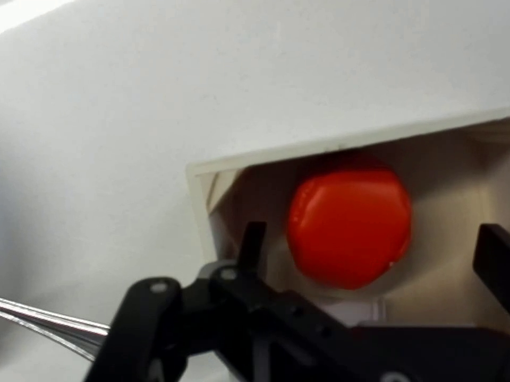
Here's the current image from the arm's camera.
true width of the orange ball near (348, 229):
5.2 cm.
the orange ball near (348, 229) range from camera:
14.9 cm.
